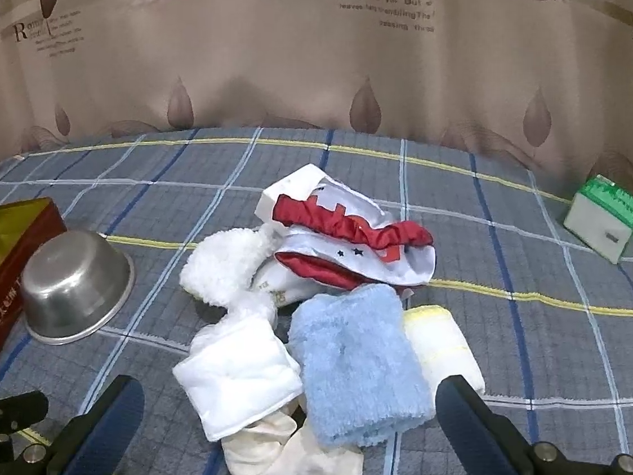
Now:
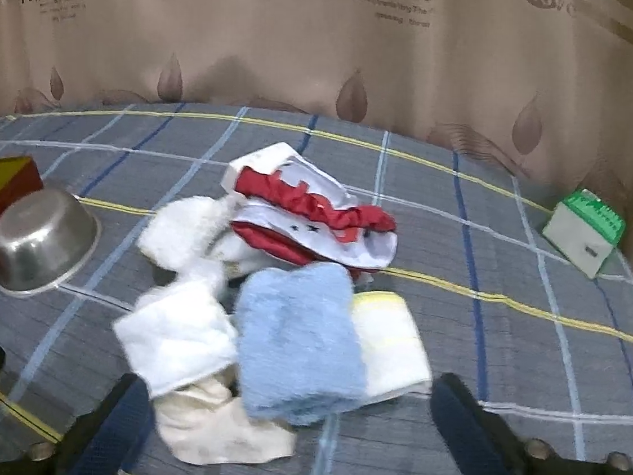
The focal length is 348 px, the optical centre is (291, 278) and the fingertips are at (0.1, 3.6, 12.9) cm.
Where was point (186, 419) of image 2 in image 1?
[255, 454]
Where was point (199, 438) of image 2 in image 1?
[270, 471]
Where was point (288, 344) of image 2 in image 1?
[352, 370]
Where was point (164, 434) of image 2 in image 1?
[234, 471]
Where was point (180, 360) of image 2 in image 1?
[247, 398]
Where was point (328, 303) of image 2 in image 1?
[385, 325]
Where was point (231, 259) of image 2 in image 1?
[277, 289]
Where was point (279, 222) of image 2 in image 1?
[324, 249]
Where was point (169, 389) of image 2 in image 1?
[239, 427]
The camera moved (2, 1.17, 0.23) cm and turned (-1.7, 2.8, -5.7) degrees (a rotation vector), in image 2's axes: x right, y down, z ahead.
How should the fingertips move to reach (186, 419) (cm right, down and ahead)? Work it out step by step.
Match in image 1: (255, 454)
Lens distortion: too large to triangulate
Estimated depth ≈ 17.0 cm
Right of the camera ≈ -5.6 cm
Down from the camera ≈ 7.6 cm
From the fingertips = (right, down, depth) − fingertips = (-5.6, 7.6, 17.0) − (0.1, 3.6, 12.9) = (-5.7, 4.0, 4.1) cm
Between the fingers? no
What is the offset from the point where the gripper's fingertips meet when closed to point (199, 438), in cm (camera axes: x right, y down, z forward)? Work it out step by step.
Match in image 1: (270, 471)
Lens distortion: too large to triangulate
Estimated depth ≈ 16.5 cm
Right of the camera ≈ -4.9 cm
Down from the camera ≈ 8.5 cm
From the fingertips = (right, down, depth) − fingertips = (-4.9, 8.5, 16.5) − (0.1, 3.6, 12.9) = (-5.0, 4.9, 3.6) cm
Between the fingers? no
